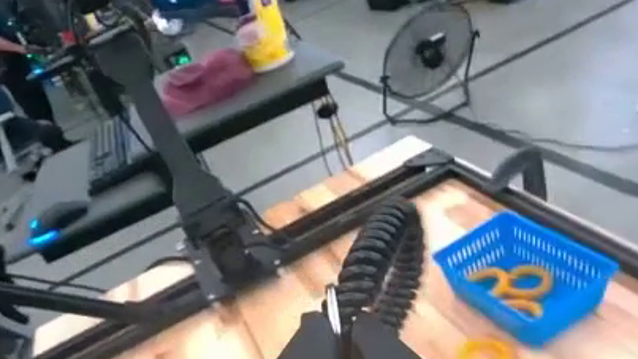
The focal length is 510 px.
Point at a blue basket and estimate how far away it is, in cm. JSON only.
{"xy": [508, 241], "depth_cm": 61.7}
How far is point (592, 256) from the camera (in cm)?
51.0
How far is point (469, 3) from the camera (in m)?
4.375
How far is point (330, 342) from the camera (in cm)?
8.9
